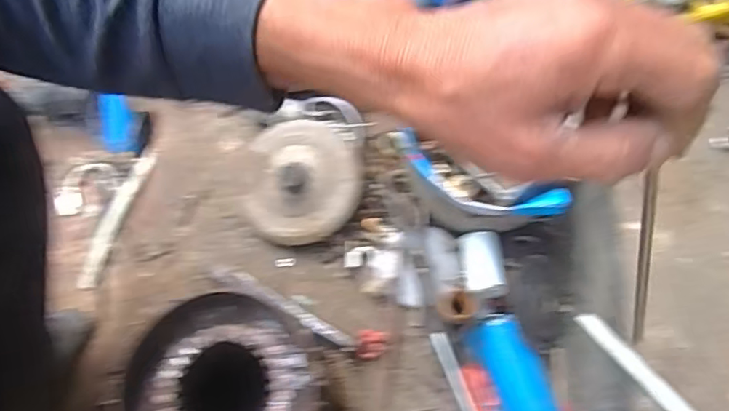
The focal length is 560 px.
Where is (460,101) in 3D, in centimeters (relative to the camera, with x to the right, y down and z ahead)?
(3.9, -4.2, 23.1)

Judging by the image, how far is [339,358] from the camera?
1.942ft

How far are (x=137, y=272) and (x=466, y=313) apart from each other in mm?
390

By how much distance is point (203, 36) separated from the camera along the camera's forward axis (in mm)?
265

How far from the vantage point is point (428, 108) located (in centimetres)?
24.0

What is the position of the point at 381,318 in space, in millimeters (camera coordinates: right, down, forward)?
(19, 126, 615)

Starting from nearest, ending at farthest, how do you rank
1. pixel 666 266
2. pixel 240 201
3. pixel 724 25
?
pixel 666 266 → pixel 724 25 → pixel 240 201

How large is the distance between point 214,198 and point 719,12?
1.883 ft

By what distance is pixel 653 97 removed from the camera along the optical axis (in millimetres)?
218

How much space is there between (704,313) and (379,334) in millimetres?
306

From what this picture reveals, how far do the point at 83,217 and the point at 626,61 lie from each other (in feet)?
2.794

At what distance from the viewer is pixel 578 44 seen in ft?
0.688

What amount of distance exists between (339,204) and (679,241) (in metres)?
0.341

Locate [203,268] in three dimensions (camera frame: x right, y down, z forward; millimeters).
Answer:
(-185, 73, 659)

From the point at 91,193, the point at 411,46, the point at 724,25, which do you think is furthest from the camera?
the point at 91,193

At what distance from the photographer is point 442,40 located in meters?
0.238

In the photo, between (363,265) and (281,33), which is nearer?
(281,33)

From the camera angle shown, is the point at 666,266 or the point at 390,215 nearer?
the point at 666,266

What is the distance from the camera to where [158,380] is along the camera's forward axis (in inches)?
18.06

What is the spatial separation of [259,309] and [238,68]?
25.8cm

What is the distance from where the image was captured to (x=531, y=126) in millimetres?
224

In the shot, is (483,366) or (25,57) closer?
(25,57)

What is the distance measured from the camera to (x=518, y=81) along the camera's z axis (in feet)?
0.717
